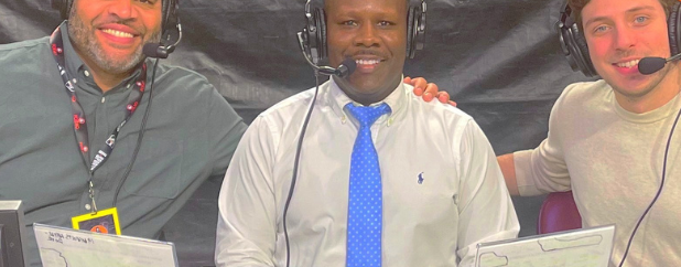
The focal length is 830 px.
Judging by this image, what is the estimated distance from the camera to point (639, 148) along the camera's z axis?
1944 mm

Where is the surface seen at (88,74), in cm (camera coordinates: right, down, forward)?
(-65, -15, 213)

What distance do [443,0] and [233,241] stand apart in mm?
1332

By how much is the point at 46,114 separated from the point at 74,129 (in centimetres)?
8

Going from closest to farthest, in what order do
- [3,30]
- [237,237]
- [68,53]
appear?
[237,237]
[68,53]
[3,30]

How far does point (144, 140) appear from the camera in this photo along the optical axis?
2154mm

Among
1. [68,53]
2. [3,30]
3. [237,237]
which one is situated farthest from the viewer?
[3,30]

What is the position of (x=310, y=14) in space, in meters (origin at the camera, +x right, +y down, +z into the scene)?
(-0.07, -0.27, 1.89)

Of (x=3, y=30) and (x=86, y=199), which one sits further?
(x=3, y=30)

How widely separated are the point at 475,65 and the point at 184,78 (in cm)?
107

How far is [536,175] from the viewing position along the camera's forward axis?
2212 mm

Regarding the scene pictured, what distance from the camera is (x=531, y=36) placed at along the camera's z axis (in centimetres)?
284

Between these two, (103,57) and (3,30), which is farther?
(3,30)

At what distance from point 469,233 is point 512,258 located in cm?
64

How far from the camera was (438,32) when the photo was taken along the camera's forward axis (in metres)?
2.82

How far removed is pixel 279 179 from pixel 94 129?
553mm

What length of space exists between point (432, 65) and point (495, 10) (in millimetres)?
284

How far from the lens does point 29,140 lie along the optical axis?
2063 mm

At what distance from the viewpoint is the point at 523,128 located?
9.53 feet

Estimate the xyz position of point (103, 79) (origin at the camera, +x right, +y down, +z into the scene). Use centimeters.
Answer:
(-62, -14, 217)

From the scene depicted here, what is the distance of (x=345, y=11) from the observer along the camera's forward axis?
74.3 inches

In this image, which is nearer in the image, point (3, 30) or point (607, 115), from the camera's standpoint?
point (607, 115)

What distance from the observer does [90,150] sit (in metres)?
2.10
